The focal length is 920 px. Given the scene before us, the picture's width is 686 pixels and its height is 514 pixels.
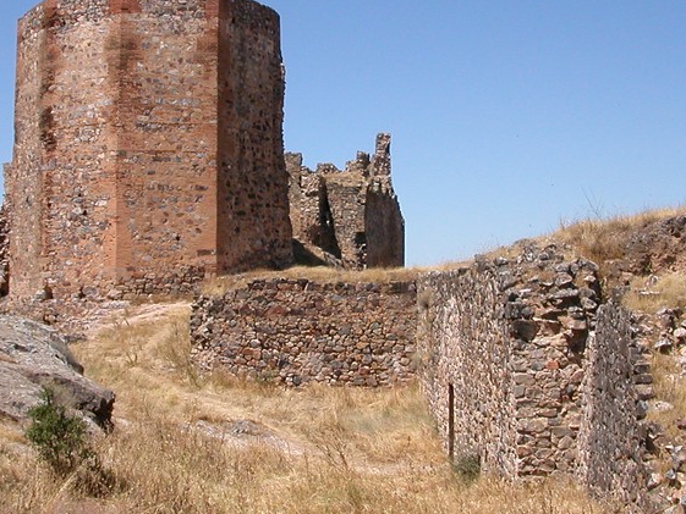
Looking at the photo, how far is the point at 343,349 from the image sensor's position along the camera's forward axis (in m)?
16.3

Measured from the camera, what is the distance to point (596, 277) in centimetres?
820

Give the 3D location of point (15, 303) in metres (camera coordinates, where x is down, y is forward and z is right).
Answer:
(1.02, 20.45, -7.25)

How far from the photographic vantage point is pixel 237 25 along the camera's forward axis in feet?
65.2

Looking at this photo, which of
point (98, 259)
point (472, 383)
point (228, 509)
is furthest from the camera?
point (98, 259)

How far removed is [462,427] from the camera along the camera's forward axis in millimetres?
11328

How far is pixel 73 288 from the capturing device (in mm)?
19437

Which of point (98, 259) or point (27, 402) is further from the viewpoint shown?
point (98, 259)

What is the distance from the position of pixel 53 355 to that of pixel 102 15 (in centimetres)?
903

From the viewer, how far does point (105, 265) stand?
19068 mm

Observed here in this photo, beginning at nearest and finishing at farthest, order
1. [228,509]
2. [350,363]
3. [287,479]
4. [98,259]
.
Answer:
[228,509]
[287,479]
[350,363]
[98,259]

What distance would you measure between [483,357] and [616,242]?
246cm

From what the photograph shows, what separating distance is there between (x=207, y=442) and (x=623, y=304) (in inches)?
206

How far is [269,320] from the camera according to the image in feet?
53.7

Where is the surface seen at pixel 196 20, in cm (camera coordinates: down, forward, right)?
(-502, 1928, -310)

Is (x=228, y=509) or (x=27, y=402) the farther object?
(x=27, y=402)

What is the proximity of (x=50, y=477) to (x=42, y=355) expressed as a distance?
5.55 meters

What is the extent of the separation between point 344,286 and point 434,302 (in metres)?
2.34

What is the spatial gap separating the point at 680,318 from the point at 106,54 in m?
15.0

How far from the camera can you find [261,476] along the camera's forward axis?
362 inches

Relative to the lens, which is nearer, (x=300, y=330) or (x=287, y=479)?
(x=287, y=479)

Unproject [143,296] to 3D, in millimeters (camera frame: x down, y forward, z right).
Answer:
(801, 18979, -4097)

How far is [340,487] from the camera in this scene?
8349 mm
